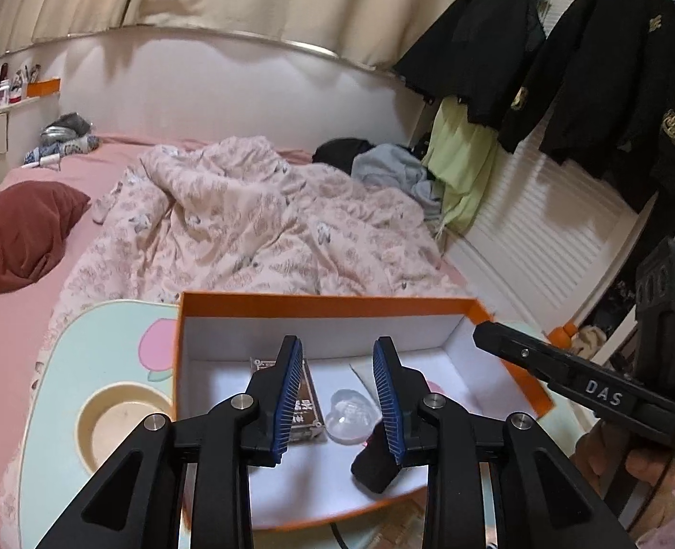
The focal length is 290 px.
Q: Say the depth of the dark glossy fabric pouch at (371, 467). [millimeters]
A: 135
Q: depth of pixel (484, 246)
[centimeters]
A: 96.3
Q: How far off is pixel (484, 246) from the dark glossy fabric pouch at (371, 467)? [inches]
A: 39.1
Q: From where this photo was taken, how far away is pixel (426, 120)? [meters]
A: 1.297
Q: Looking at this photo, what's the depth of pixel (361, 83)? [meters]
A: 1.158
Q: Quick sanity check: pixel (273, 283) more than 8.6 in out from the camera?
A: Yes.
